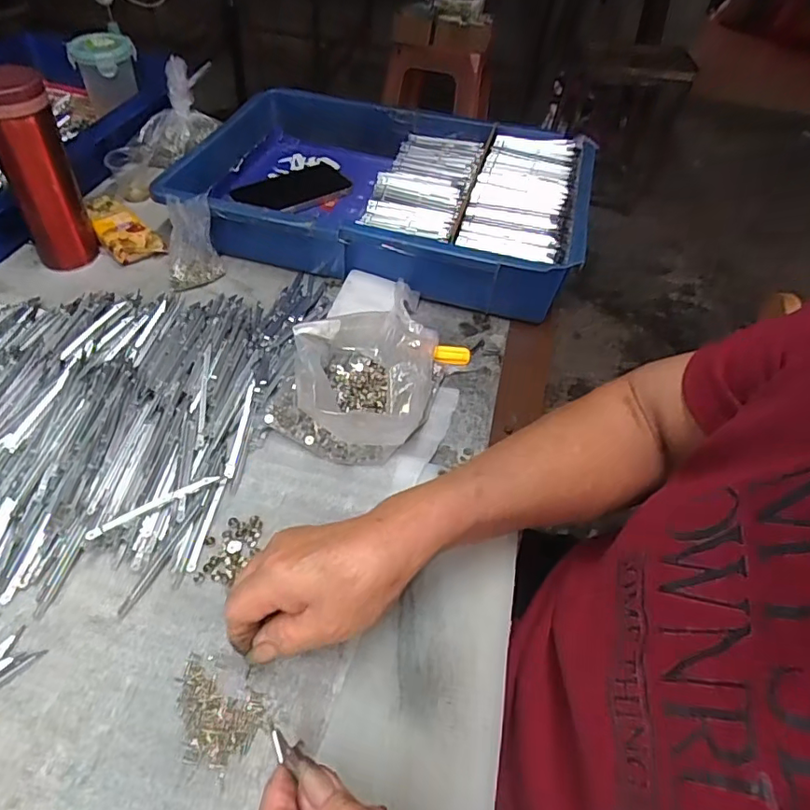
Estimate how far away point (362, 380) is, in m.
0.409
